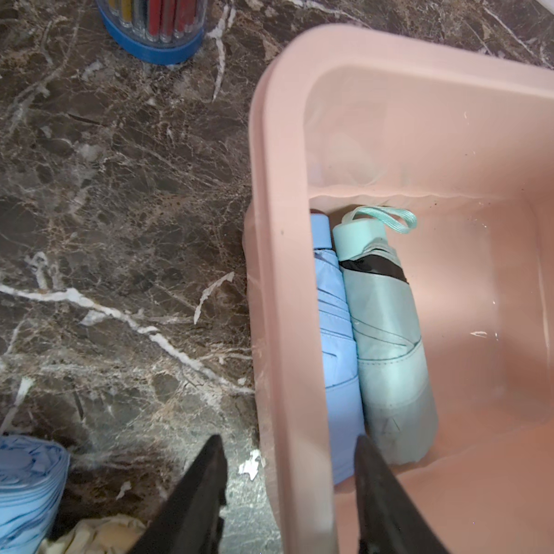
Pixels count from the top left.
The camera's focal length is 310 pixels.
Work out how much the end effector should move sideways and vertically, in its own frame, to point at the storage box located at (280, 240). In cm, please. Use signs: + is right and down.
[-0.2, -5.9]
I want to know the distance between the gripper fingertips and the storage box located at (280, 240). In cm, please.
6.1
